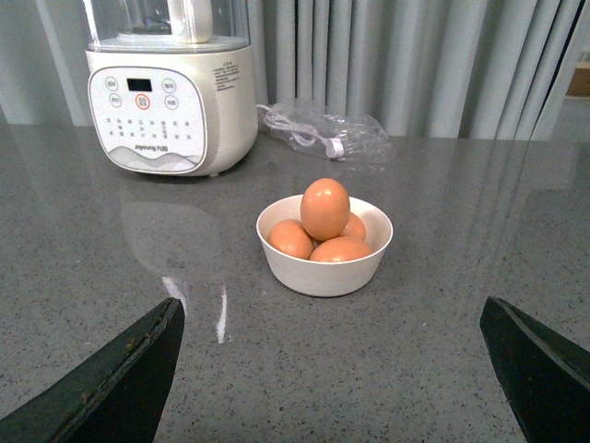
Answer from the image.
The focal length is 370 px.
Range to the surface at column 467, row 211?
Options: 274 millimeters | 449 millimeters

449 millimeters

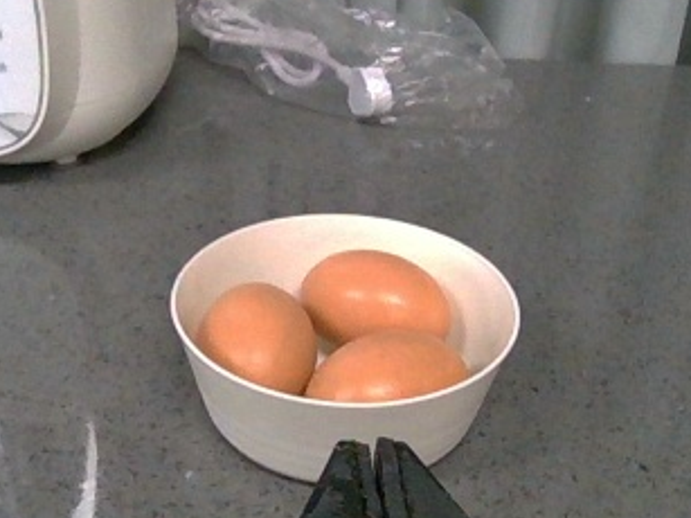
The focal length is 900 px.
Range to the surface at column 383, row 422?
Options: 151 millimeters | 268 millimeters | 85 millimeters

268 millimeters

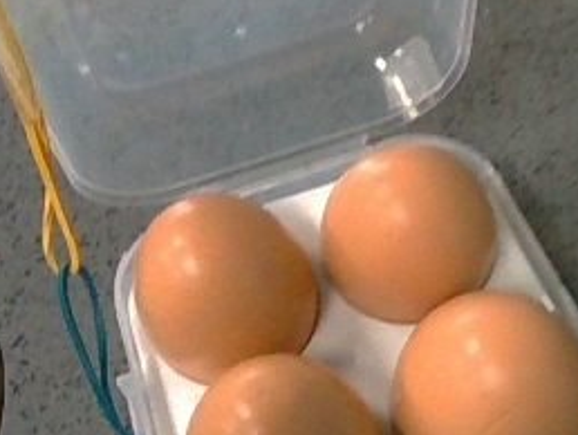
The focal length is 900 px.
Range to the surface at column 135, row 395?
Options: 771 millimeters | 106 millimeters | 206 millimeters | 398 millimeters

206 millimeters

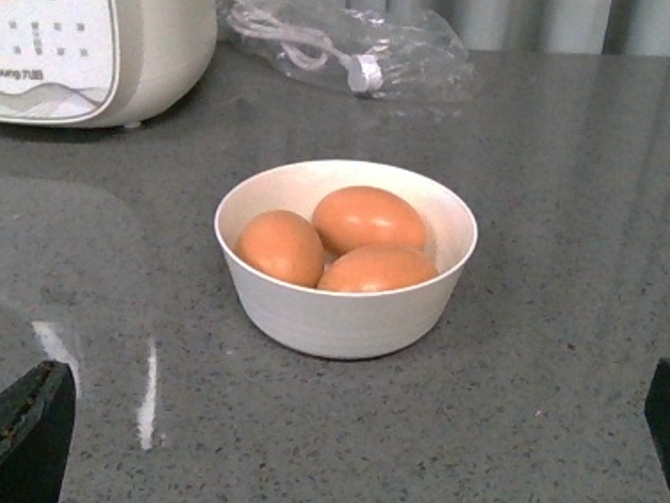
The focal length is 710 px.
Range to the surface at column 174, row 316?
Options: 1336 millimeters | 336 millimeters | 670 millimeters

336 millimeters

